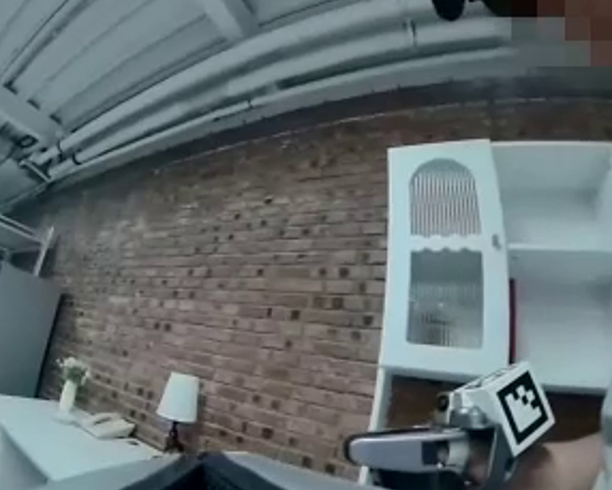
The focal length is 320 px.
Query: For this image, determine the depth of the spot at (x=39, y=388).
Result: 1.6 m
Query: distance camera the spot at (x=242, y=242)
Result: 1.5 m
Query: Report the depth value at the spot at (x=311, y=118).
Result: 1.7 m
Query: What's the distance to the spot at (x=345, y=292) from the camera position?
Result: 1.2 m
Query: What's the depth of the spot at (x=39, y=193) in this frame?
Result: 2.8 m
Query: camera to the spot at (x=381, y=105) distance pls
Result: 1.6 m
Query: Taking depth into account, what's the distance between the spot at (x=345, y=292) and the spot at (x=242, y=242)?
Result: 0.5 m
